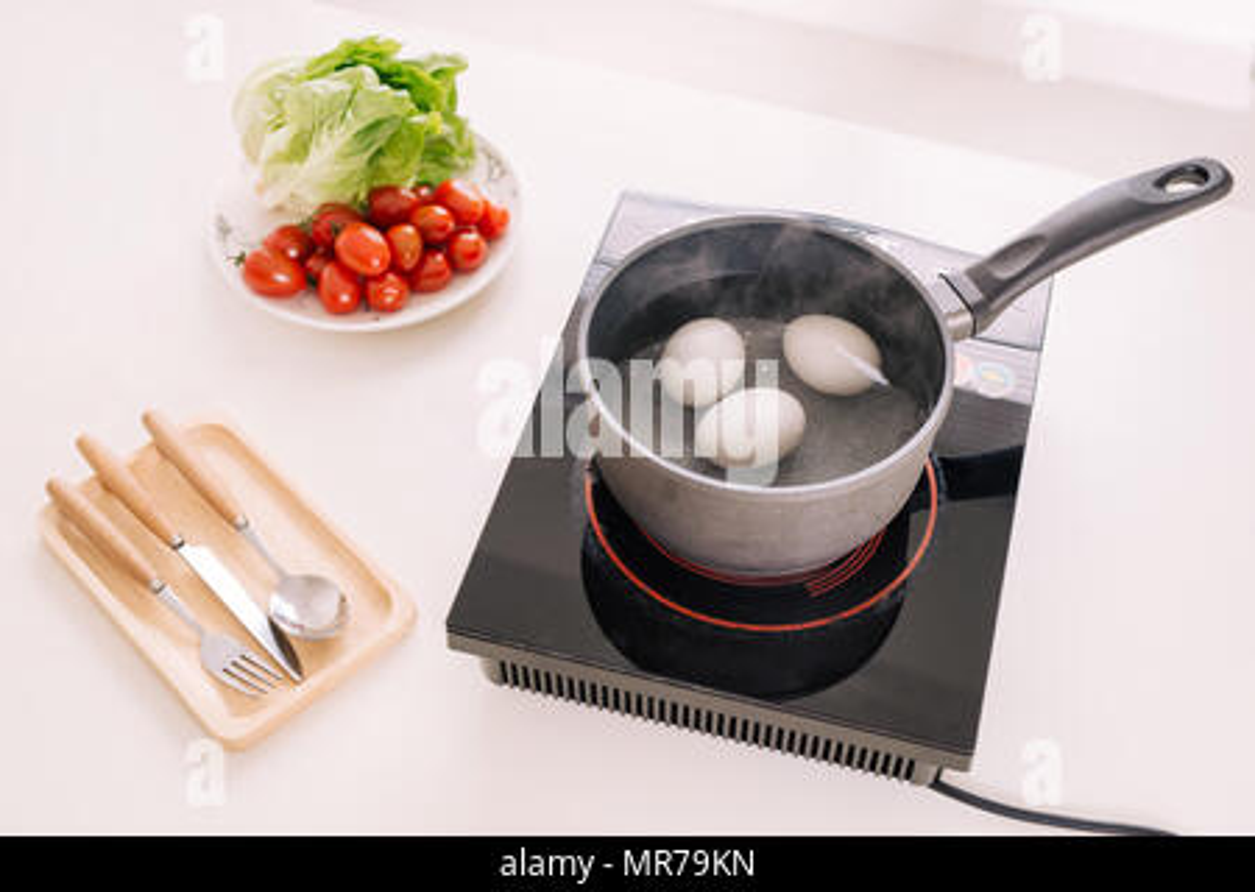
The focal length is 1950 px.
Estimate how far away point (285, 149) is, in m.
1.22
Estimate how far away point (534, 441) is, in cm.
105.5
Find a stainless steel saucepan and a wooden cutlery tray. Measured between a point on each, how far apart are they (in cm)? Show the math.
Stainless steel saucepan: at (857, 427), depth: about 100.2 cm
Wooden cutlery tray: at (207, 528), depth: about 109.4 cm
Difference in the image plane: about 35.8 cm
Depth difference = 109.4 - 100.2 = 9.2 cm
Total distance = sqrt(difference in the image plane^2 + depth difference^2) = sqrt(35.8^2 + 9.2^2) = 37.0 cm
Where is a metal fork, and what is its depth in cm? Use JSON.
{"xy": [143, 572], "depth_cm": 104.1}
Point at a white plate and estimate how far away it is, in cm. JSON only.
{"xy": [305, 308], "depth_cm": 119.9}
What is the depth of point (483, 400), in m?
1.18
